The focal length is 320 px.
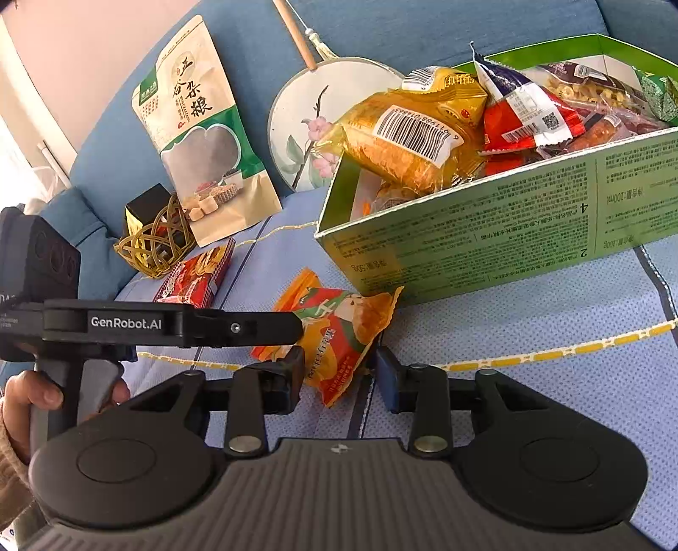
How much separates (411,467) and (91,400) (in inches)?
7.02

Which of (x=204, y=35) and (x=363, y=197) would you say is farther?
(x=204, y=35)

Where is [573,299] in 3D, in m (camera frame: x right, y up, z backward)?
(0.113, -0.011, -0.124)

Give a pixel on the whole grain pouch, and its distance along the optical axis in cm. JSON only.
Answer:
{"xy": [204, 136], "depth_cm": 32.8}

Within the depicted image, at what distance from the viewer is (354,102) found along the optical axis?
305 mm

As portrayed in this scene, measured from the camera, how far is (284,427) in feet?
0.524

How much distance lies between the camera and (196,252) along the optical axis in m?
0.419

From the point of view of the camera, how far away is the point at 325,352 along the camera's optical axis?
0.161 m

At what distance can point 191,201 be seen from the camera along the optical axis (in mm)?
370

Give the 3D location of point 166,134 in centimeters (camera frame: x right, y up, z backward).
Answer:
(-23.1, 18.8, -33.6)

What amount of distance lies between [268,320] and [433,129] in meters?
0.131

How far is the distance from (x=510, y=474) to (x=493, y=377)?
4.5cm

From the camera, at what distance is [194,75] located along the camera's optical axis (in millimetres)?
296

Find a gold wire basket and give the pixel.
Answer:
[153, 242]

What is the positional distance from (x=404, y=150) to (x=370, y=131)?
0.088 ft

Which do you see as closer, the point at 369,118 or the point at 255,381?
the point at 255,381

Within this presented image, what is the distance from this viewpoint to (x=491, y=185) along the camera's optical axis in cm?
11.3

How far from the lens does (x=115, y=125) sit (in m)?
0.438

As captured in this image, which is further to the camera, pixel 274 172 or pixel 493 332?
pixel 274 172
